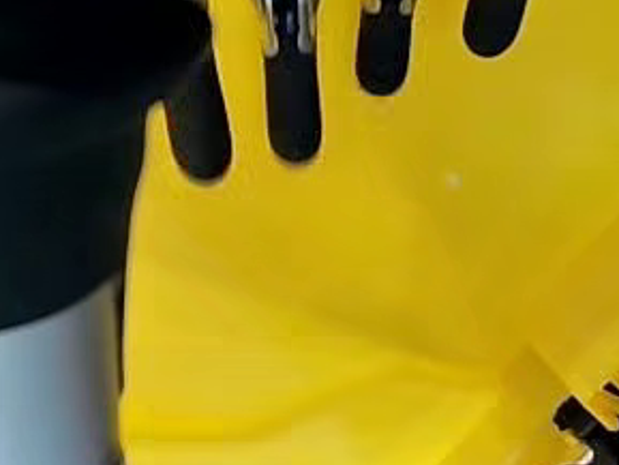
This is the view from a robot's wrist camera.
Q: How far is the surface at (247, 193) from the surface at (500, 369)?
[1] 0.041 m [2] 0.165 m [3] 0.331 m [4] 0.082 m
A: 2
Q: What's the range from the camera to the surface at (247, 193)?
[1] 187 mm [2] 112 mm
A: 1
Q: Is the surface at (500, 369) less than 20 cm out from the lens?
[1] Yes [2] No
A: 2
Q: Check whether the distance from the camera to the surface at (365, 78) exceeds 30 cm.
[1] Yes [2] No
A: 2
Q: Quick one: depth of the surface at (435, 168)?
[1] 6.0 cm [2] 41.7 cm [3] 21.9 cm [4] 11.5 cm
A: 3
